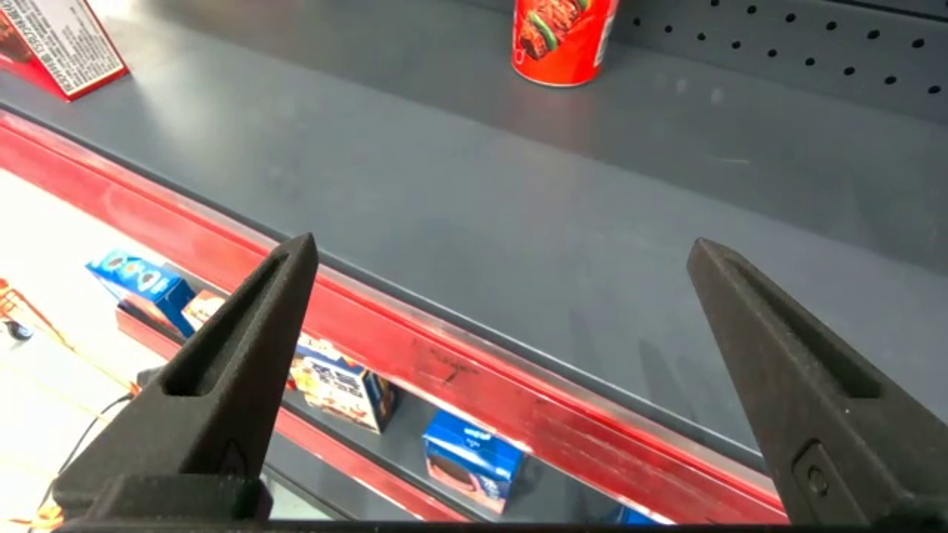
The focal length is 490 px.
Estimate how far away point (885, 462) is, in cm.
6.6
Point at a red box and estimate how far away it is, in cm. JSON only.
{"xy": [57, 49], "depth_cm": 31.7}
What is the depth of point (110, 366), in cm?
120.3
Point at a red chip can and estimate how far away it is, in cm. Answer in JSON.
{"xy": [560, 27], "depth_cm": 33.2}
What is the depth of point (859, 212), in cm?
29.0
